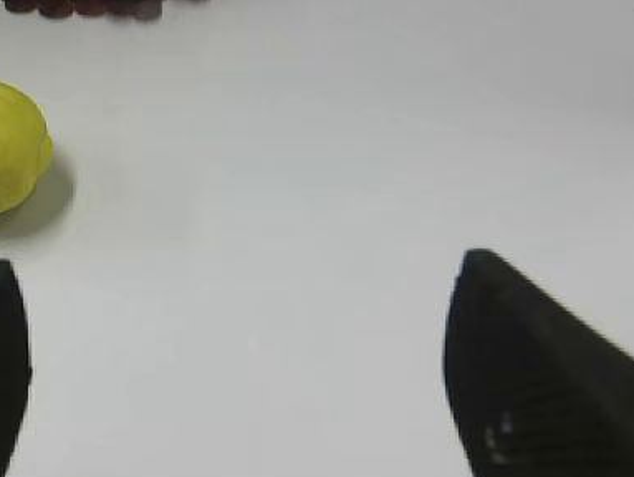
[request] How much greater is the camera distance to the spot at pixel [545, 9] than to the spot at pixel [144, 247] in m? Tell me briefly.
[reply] Around 0.108 metres, I think.
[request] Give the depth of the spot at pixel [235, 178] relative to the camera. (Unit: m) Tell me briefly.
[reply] 0.392 metres.
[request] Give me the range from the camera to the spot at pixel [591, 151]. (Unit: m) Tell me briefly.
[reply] 0.427 metres from the camera.
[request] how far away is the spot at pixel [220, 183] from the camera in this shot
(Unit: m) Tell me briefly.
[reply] Its depth is about 0.390 metres.
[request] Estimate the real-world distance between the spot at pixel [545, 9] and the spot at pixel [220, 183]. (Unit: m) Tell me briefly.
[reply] Best guess: 0.225 metres.
